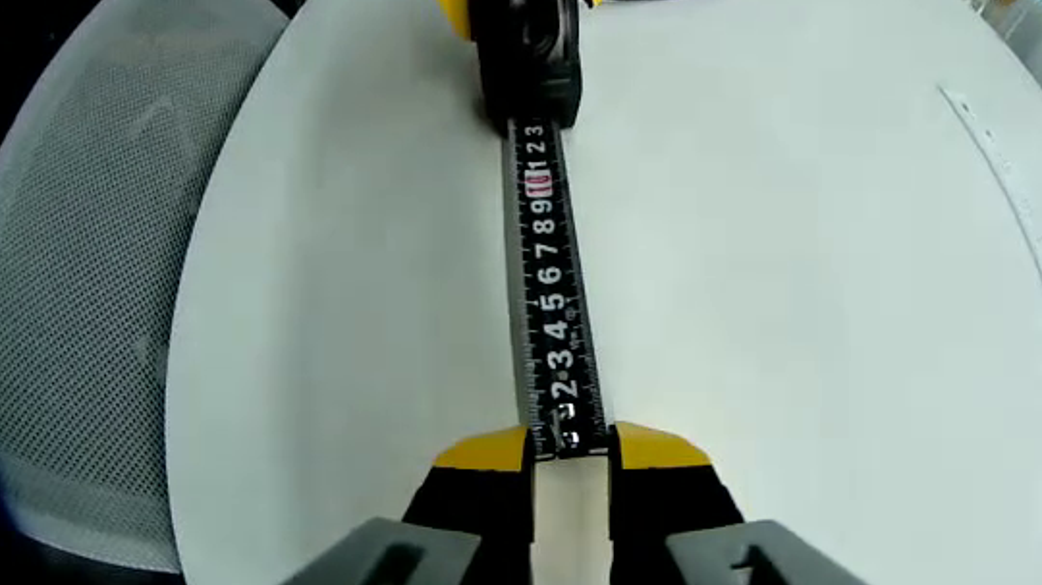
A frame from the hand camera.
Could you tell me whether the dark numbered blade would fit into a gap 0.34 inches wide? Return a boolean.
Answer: false
